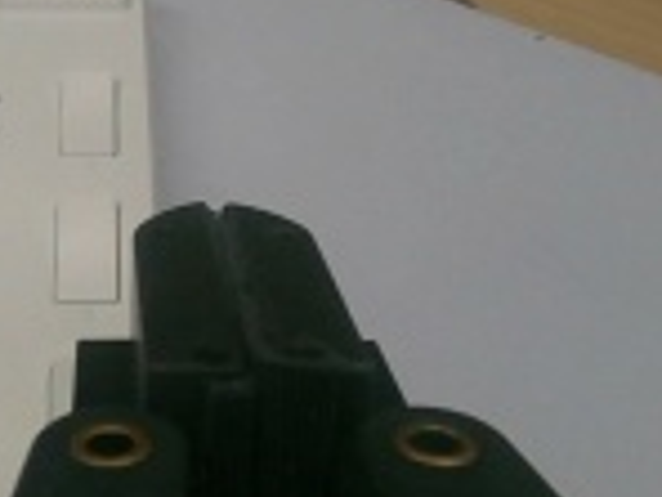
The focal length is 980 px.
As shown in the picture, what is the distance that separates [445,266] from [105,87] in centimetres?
9.6

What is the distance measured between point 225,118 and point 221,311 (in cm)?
19.9

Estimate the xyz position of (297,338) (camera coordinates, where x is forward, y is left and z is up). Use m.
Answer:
(0.081, 0.003, -0.007)

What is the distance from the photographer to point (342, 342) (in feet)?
0.270

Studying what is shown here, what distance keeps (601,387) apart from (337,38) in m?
0.134

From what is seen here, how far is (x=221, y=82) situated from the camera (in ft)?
0.948

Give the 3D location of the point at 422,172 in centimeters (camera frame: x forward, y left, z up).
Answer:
(27.6, -2.3, 2.1)

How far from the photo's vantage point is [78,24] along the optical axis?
0.844 ft

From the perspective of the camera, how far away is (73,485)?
65 millimetres

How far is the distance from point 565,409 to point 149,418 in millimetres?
172

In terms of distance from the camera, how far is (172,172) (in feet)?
0.858

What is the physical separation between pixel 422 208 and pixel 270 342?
19.0 centimetres

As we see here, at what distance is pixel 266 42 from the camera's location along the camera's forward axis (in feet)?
0.995

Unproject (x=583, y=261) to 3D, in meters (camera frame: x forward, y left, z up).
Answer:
(0.263, -0.060, -0.003)

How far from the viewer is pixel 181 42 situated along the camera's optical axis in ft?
0.977

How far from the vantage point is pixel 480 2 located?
0.363 metres

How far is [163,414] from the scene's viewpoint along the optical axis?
0.076m
